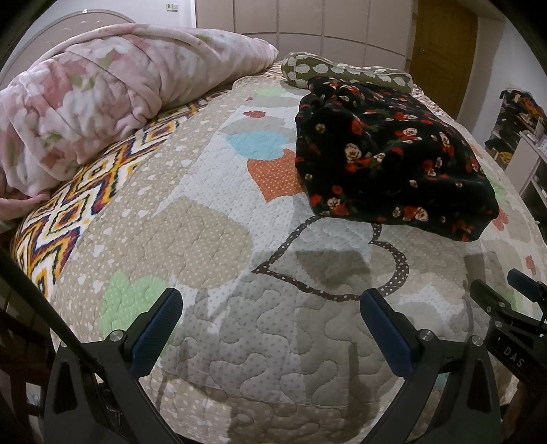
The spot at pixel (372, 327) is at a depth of 9.1 centimetres.
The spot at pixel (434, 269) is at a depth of 15.3 centimetres.
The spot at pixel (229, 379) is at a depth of 10.9 centimetres.
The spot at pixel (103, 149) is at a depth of 34.3 centimetres.
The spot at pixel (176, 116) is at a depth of 41.1 centimetres.
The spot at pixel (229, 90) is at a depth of 54.9 centimetres.
